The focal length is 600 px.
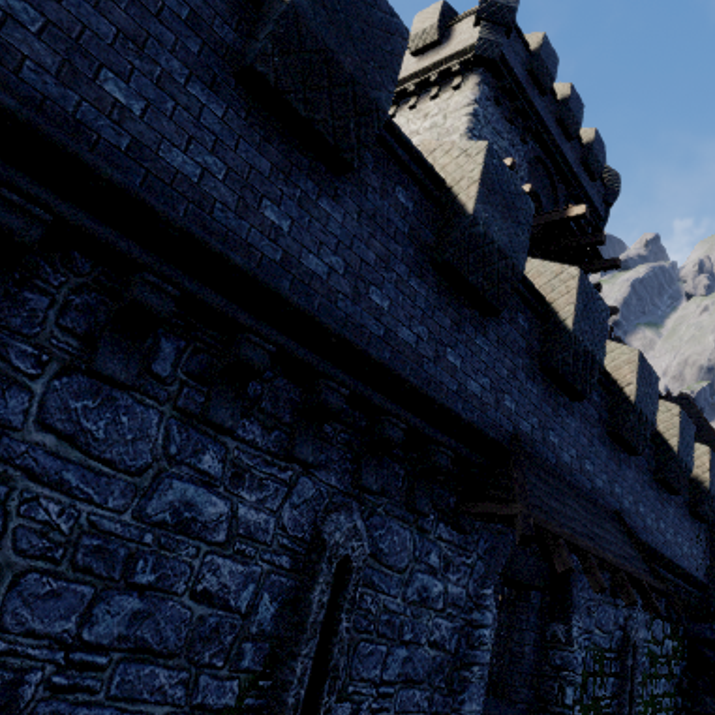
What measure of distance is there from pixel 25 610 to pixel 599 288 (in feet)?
73.0

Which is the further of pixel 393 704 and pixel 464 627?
pixel 464 627

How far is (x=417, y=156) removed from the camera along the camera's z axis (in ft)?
24.6

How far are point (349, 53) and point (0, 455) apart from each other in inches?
178

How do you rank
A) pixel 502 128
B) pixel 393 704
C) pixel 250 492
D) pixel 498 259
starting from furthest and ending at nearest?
pixel 502 128
pixel 498 259
pixel 393 704
pixel 250 492

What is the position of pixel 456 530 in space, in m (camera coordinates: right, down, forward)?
(1.34, 2.31, 7.80)

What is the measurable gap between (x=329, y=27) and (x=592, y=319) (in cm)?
623

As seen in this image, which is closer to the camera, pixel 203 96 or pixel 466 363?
pixel 203 96

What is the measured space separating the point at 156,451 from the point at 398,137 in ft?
14.9

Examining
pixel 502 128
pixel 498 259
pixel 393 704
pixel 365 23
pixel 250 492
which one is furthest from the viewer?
pixel 502 128

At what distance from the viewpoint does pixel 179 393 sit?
5.31m

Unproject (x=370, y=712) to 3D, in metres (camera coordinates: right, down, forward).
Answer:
(0.15, 3.95, 6.49)

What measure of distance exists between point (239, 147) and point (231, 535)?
135 inches

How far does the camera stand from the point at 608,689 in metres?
11.2

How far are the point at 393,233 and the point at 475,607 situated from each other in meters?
5.19

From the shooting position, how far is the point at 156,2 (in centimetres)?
511

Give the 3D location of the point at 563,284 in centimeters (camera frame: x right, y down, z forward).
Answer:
(342, -120, 964)

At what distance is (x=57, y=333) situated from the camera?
15.4ft

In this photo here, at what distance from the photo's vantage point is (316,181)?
616 centimetres

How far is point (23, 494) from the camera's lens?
14.4 ft

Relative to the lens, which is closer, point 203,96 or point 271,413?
point 203,96

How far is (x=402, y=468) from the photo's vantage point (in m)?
7.28

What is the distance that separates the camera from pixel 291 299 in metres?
5.69
